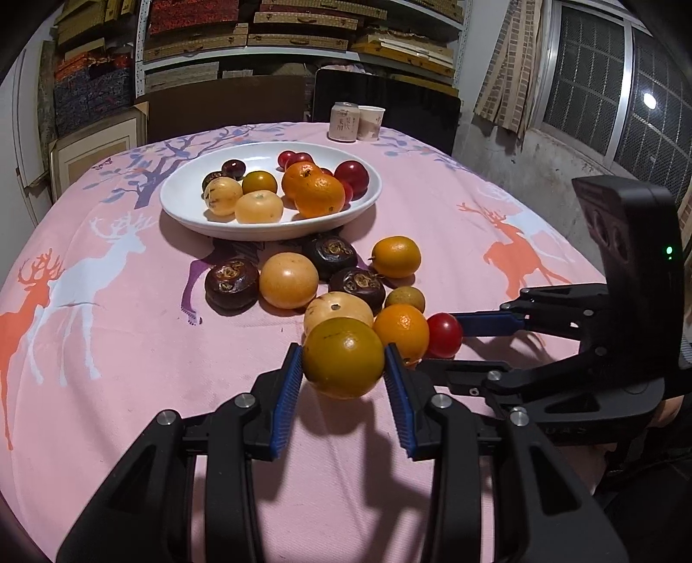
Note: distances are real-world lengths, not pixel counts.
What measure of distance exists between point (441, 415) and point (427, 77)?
1868mm

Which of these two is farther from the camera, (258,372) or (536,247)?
(536,247)

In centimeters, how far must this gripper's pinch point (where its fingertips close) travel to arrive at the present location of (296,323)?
5.7

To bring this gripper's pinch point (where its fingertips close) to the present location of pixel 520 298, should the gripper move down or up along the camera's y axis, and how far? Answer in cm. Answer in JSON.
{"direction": "up", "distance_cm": 2.6}

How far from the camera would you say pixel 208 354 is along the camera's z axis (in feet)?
0.486

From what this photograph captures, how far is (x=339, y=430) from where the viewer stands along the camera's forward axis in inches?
5.03

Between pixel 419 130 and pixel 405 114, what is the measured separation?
0.159 meters

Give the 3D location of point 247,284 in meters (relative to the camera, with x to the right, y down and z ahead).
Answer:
(-0.065, -0.001, 0.174)

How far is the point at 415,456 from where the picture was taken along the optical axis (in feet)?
0.207

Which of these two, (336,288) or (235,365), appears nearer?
(235,365)

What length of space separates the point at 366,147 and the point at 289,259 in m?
0.453

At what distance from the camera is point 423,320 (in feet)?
0.505

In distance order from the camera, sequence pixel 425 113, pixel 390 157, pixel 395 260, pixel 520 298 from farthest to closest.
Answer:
pixel 425 113, pixel 390 157, pixel 395 260, pixel 520 298

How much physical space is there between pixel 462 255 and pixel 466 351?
4.86 inches

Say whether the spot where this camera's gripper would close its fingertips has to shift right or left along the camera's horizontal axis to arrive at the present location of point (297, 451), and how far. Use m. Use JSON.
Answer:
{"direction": "left", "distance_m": 0.023}

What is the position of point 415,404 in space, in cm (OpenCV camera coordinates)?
(2.4, 3.8, 7.8)

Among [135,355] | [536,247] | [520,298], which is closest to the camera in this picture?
[135,355]

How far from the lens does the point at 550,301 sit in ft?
0.450

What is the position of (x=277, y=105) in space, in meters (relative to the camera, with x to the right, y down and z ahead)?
(-0.334, -0.928, 1.114)

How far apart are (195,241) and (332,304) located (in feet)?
0.519

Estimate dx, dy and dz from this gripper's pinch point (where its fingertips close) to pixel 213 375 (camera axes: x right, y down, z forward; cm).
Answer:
(-7.6, 1.9, 0.8)

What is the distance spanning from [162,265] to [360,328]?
189 mm

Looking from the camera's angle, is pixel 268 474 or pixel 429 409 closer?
pixel 429 409

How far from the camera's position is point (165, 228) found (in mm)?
234

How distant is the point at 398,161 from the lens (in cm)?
46.9

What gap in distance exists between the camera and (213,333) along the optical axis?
0.160m

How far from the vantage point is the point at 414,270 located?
0.215 meters
